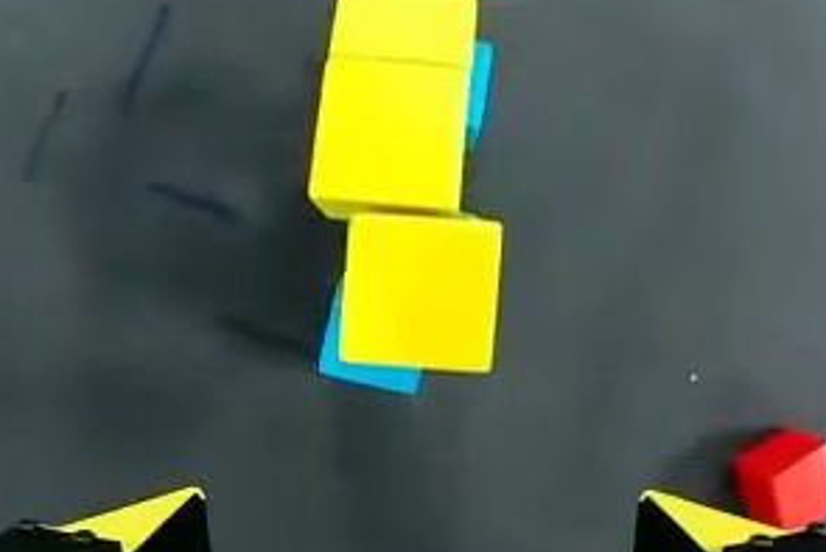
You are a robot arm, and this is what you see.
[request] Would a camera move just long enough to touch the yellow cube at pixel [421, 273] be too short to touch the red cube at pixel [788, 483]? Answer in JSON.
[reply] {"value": "yes"}
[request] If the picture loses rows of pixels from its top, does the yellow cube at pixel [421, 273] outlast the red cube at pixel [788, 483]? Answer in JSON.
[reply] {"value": "no"}
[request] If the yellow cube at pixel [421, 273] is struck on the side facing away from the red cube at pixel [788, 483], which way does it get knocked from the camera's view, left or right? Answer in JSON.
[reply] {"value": "right"}
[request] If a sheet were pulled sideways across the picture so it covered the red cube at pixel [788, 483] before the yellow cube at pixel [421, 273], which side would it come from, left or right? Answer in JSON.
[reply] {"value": "right"}
